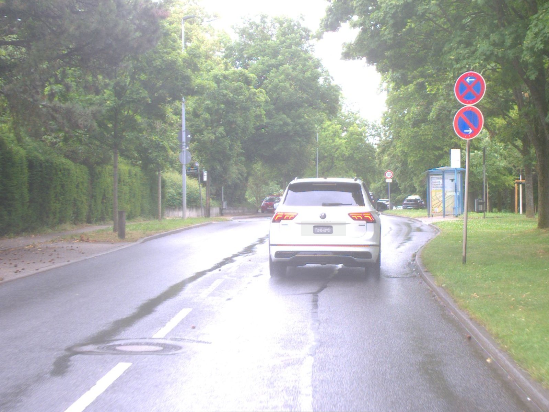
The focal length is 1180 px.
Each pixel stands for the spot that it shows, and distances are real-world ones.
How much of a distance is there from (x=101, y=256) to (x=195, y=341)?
13201 mm

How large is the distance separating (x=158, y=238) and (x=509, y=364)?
22805mm

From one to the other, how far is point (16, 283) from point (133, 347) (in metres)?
7.46

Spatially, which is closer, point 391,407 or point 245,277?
point 391,407

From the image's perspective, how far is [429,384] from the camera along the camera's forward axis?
9011mm

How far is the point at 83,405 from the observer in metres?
8.01

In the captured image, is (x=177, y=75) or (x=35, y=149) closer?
(x=35, y=149)

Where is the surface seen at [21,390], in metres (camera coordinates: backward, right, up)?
(-8.55, -1.84, -1.33)

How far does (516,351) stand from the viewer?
10139 millimetres

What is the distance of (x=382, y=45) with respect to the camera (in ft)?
75.3

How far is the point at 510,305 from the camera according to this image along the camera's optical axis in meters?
13.5

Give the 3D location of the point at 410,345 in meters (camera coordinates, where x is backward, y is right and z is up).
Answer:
(-11.11, 1.28, -1.31)

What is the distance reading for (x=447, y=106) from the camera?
46.9 meters

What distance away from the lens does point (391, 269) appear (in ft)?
59.2

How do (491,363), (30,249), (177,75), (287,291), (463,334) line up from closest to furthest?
1. (491,363)
2. (463,334)
3. (287,291)
4. (30,249)
5. (177,75)

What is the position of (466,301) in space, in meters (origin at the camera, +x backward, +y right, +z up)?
(-14.35, 2.35, -1.16)

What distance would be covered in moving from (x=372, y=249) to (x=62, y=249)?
9929mm

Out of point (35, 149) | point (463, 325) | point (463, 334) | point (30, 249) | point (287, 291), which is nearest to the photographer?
point (463, 334)

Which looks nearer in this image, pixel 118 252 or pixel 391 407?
pixel 391 407

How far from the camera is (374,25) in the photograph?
22.8m

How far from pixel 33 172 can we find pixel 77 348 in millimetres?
21514

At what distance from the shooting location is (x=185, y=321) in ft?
42.3

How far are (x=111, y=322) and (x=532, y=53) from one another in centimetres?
1125
